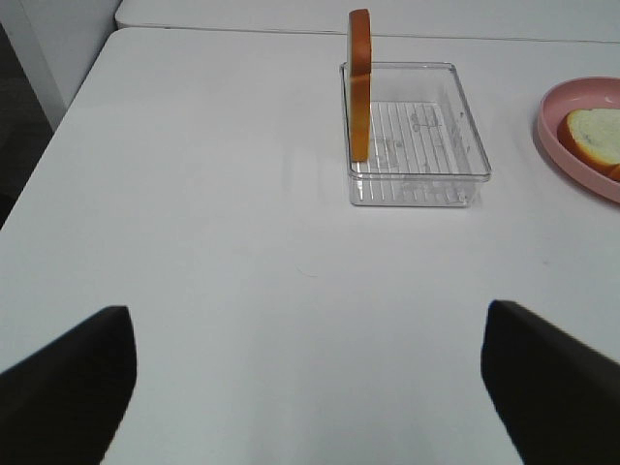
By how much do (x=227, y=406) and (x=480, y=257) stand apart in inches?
10.11

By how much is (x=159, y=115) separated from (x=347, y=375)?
37.0 cm

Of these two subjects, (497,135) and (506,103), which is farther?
(506,103)

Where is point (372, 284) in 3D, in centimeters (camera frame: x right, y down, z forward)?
(5.6, 6.4, 41.8)

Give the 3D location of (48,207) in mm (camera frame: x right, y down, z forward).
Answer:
(-250, -4, 465)

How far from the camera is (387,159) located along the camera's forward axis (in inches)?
20.71

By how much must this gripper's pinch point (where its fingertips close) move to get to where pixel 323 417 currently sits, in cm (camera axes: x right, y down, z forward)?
(1.1, 11.5, 22.2)

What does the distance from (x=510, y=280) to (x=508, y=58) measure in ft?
1.222

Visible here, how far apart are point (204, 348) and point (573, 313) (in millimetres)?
305

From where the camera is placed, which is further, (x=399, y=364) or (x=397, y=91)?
(x=397, y=91)

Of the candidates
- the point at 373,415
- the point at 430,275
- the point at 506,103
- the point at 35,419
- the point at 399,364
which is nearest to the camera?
the point at 35,419

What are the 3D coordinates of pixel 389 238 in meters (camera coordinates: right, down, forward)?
(0.078, 0.026, 0.454)

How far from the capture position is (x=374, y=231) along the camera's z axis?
1.506ft

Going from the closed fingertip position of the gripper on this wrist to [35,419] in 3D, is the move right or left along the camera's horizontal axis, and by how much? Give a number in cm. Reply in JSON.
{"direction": "left", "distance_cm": 4.5}

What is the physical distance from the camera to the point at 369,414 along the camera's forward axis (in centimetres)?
34.5

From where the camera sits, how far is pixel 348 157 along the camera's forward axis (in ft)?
1.535

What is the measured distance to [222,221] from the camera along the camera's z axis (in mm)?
461

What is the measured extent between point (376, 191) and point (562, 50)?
1.359ft

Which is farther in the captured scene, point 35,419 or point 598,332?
point 598,332

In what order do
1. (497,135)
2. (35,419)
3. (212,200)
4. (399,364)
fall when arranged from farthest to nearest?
(497,135), (212,200), (399,364), (35,419)

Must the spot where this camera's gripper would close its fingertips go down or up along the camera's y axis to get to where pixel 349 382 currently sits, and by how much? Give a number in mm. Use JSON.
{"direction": "down", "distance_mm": 96}

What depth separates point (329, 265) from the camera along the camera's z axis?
0.430 meters

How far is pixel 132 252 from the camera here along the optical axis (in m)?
0.434

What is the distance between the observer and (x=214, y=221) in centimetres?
46.0

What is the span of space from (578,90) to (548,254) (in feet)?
0.832

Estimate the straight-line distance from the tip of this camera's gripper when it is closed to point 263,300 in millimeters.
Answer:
289

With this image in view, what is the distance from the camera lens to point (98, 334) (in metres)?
0.100
